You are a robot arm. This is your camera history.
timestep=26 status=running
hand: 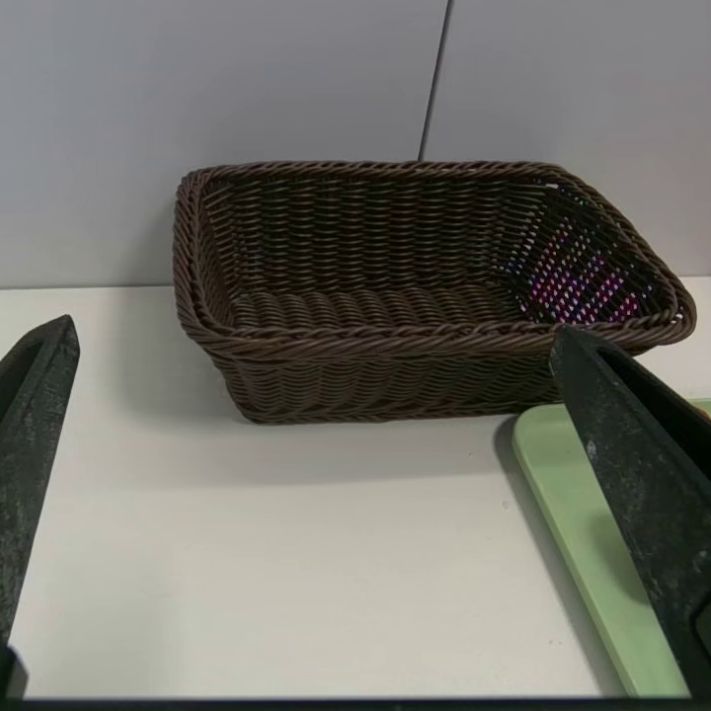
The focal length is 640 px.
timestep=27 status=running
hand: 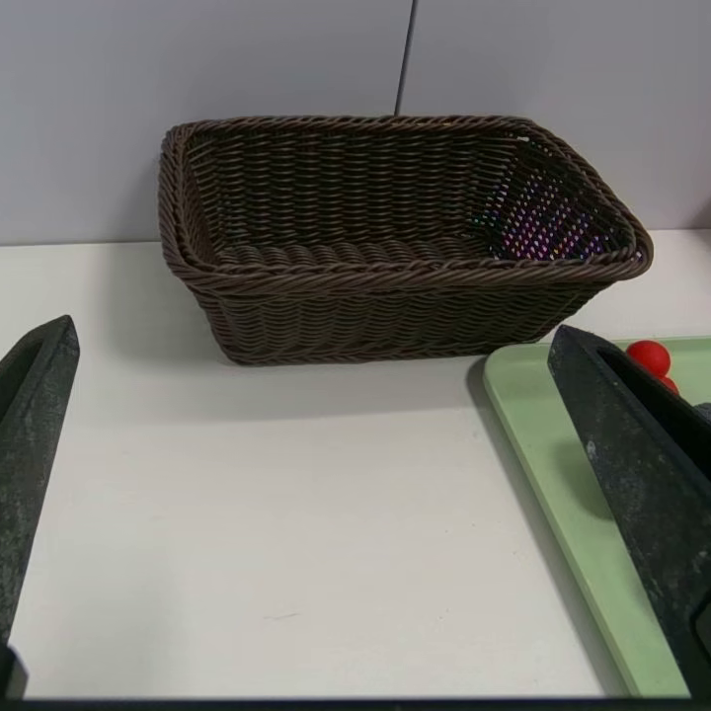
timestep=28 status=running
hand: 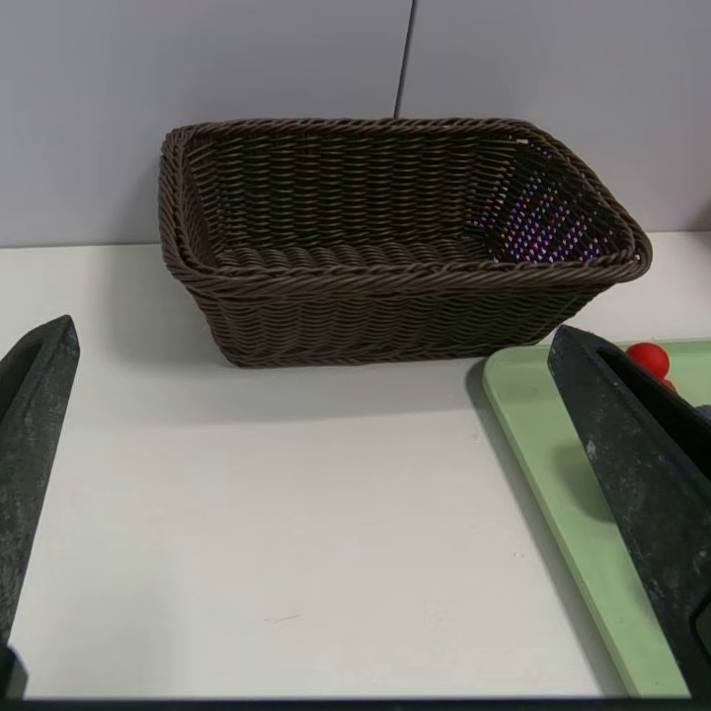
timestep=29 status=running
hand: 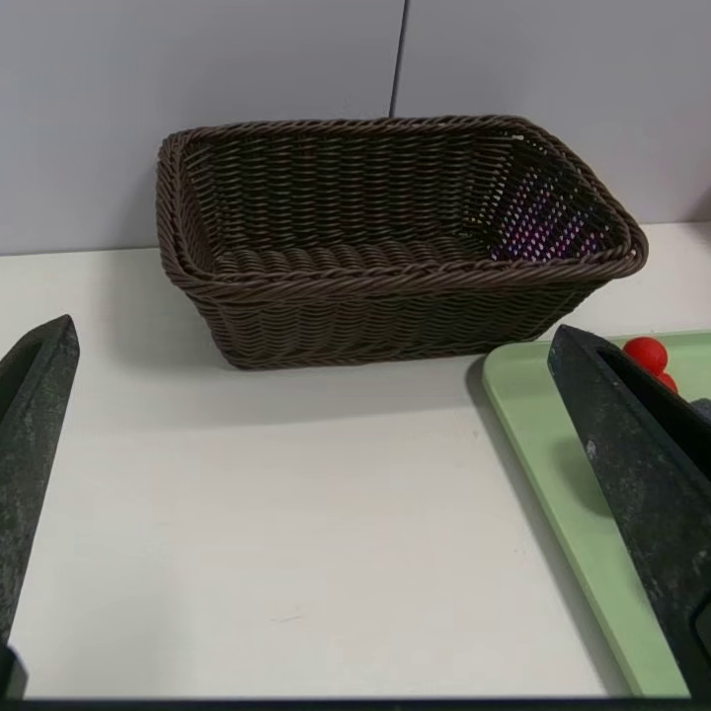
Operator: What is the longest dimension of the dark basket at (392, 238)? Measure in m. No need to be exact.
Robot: 0.29 m
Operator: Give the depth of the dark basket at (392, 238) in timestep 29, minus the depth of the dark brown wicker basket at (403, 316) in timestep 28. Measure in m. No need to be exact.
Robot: 0.15 m
